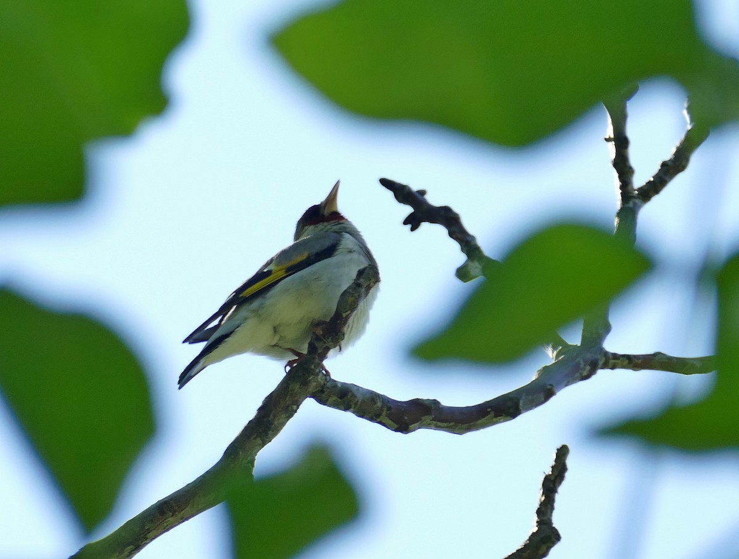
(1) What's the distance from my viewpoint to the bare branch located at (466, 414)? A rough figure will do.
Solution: about 0.46 m
